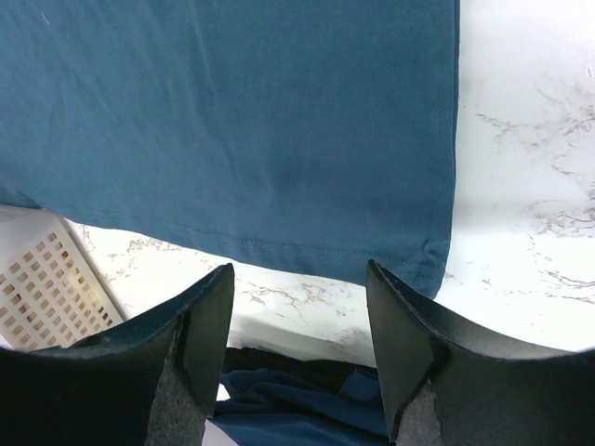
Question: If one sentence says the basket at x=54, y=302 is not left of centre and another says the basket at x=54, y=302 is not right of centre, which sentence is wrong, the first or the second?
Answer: the first

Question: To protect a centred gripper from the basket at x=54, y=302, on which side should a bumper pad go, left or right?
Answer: left

